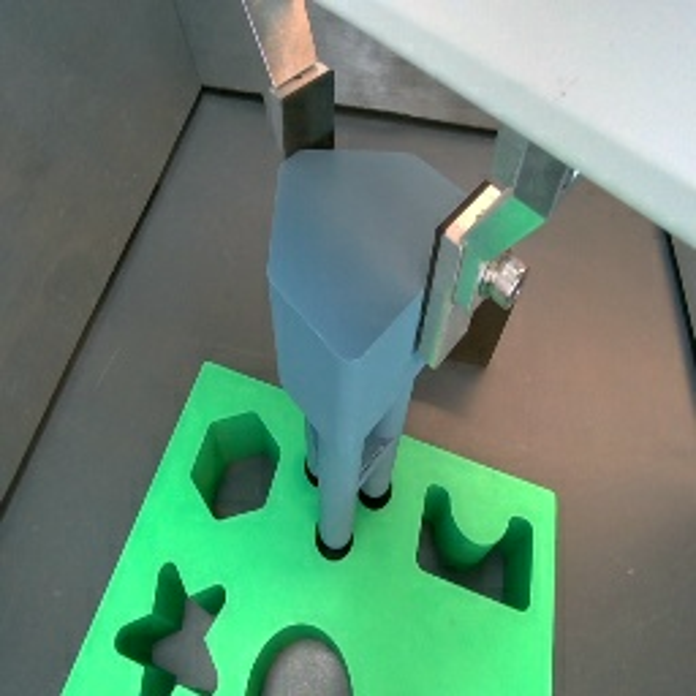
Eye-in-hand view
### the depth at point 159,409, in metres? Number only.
0.324

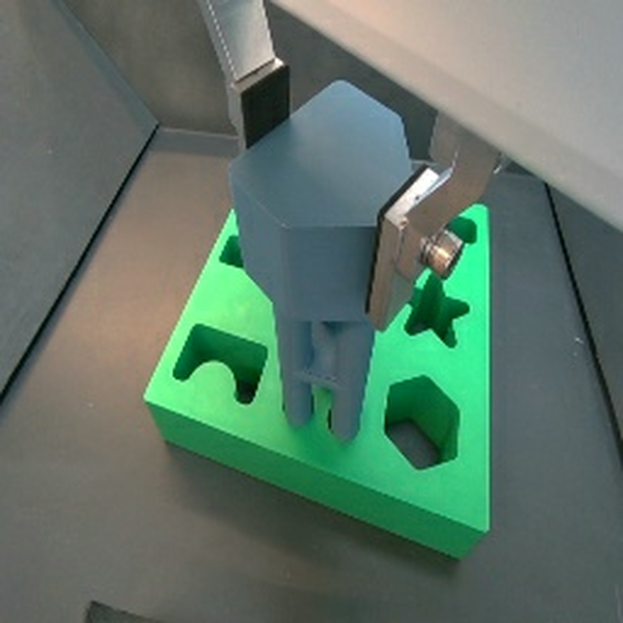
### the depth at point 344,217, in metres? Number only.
0.135

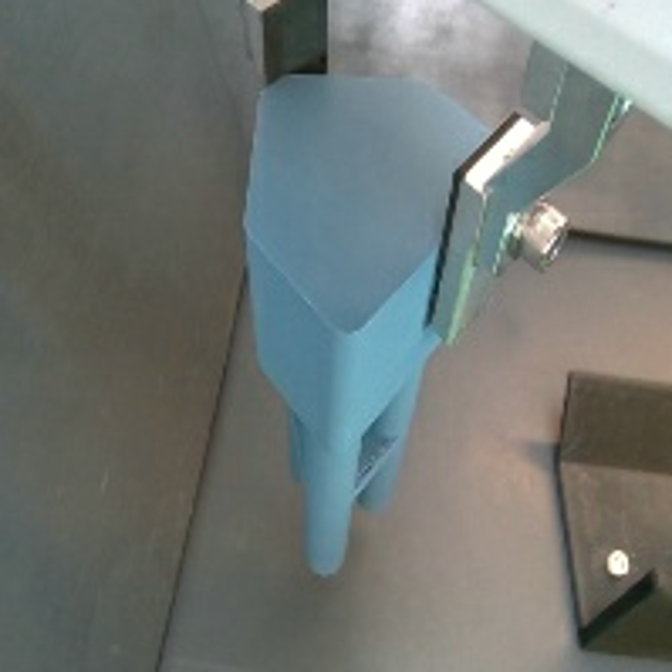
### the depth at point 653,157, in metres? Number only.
0.388

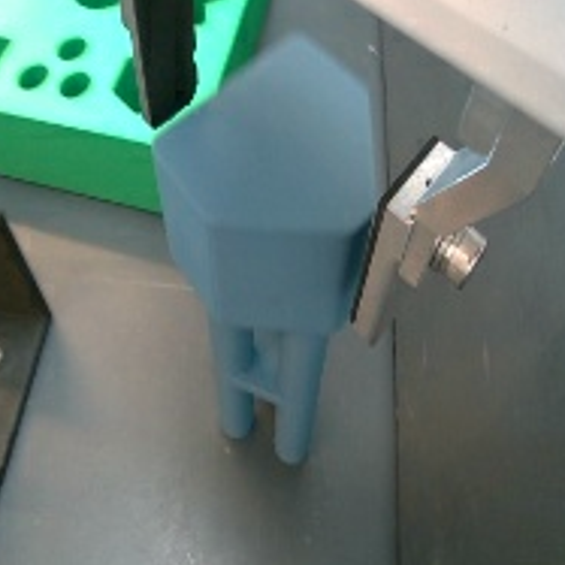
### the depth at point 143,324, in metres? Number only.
0.282

